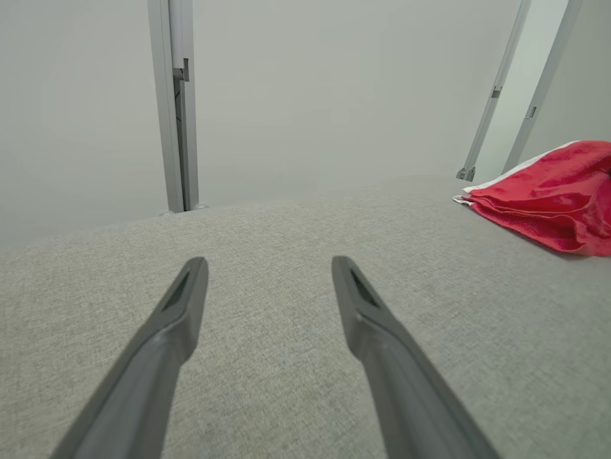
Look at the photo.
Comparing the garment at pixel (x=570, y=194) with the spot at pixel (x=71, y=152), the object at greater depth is the spot at pixel (x=71, y=152).
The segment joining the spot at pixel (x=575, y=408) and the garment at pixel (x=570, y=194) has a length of 0.248 m.
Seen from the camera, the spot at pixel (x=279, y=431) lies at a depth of 0.123 m.
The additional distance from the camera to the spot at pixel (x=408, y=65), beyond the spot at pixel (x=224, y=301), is 0.594 m.
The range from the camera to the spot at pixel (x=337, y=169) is 0.807 m.
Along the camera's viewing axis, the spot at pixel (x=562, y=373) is 0.172 m out.
